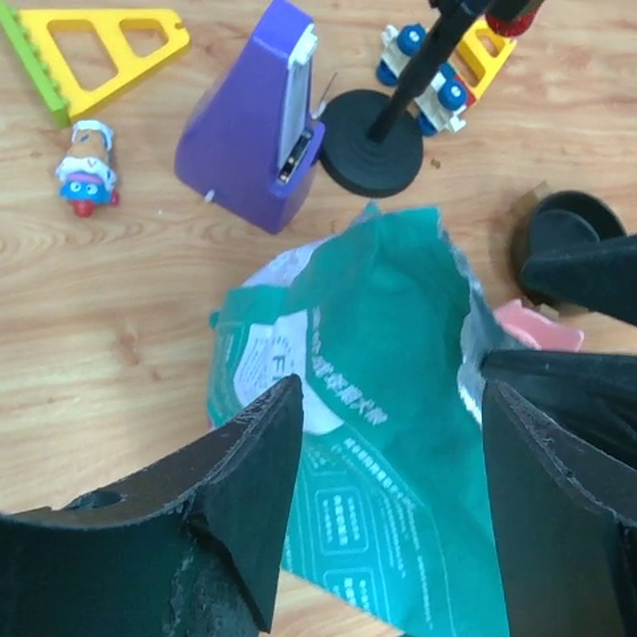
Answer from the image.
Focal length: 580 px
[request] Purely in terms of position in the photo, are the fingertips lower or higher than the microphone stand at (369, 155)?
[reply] Lower.
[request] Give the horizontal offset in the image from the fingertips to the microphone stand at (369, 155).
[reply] Left: 27 millimeters.
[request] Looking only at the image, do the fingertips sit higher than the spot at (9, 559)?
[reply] Yes.
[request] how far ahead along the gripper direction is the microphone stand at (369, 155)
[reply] Around 390 millimeters.
